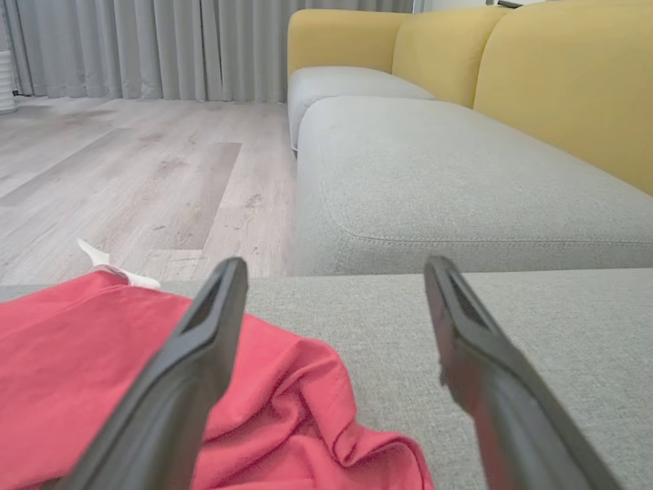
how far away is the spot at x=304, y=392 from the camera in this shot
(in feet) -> 0.7 feet
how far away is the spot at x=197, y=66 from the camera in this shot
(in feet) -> 10.9 feet
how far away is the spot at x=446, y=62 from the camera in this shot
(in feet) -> 5.8 feet
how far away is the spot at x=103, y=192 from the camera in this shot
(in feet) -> 5.1 feet
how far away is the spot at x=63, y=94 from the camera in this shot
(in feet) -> 10.9 feet
